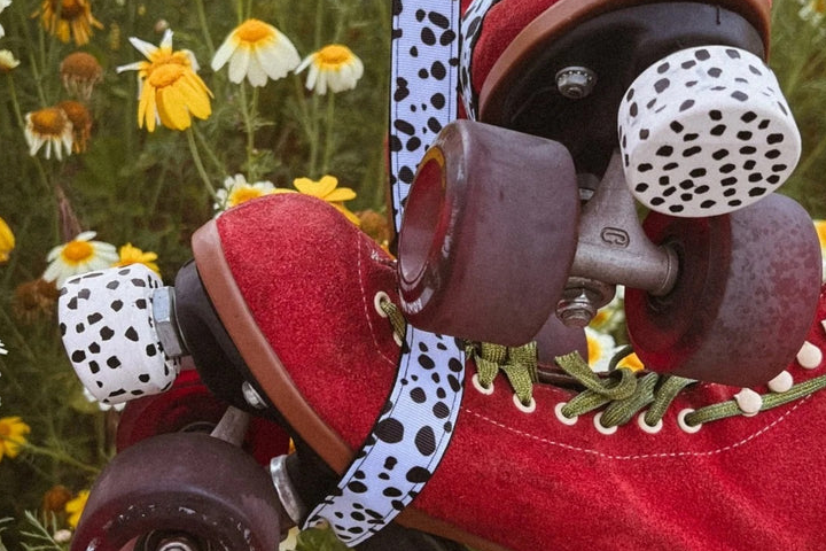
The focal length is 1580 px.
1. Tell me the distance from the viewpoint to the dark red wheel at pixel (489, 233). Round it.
40 cm.
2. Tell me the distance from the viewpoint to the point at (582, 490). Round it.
48 cm.
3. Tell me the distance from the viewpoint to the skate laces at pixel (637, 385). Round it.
50 cm.
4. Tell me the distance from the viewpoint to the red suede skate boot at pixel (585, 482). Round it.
48 cm.
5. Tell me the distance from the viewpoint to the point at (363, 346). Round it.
46 cm.
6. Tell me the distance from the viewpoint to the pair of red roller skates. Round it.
48 cm.
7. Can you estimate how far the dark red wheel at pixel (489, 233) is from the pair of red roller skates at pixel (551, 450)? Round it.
11 cm.
